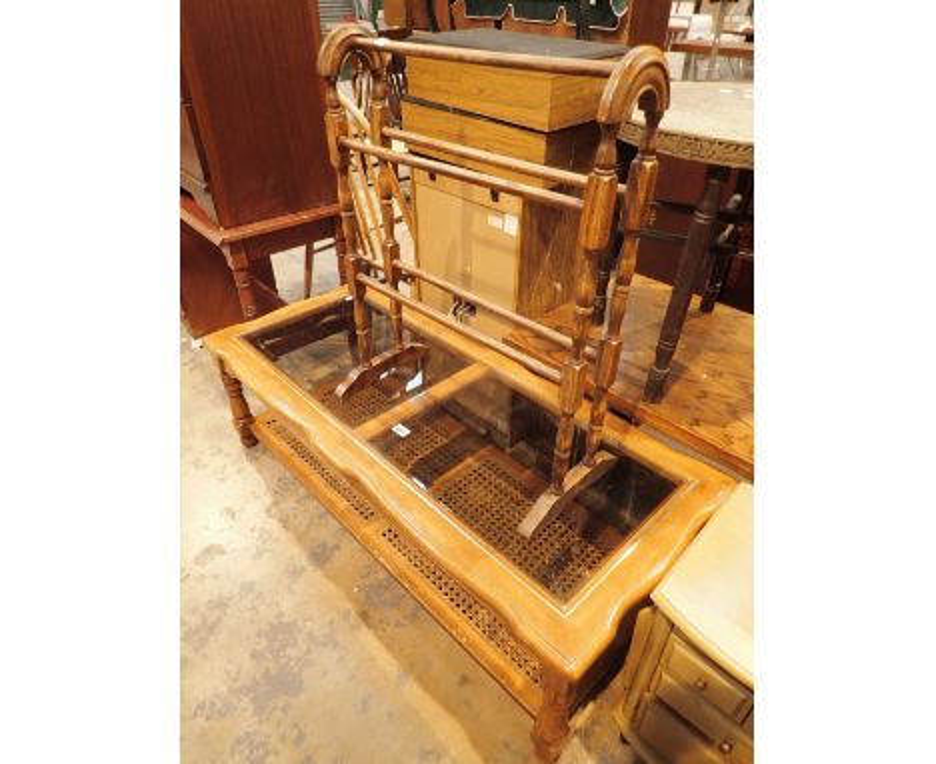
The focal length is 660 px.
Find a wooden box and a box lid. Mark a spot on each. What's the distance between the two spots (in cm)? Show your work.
Wooden box: at (511, 85), depth ≈ 144.7 cm
Box lid: at (521, 43), depth ≈ 144.5 cm
Difference across the image ≈ 9.3 cm
Depth difference = 144.7 − 144.5 = 0.2 cm
Straight-line distance = √(difference across the image² + depth difference²) = √(9.3² + 0.2²) = 9.3 cm
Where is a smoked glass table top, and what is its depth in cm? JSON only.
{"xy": [469, 447], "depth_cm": 145.7}
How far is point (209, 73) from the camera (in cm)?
145.0
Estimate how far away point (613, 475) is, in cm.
124.2
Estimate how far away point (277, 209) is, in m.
1.71
